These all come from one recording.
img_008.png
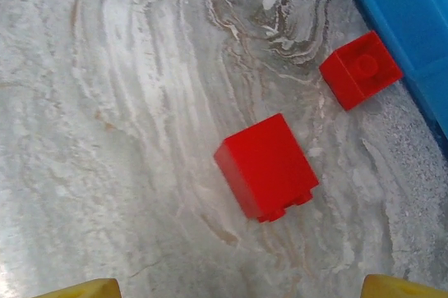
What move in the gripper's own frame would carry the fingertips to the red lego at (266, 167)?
1.2 cm right, 1.2 cm up, 6.3 cm forward
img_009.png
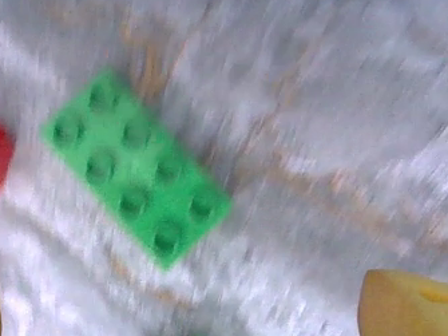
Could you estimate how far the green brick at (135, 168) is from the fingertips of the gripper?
about 8.2 cm
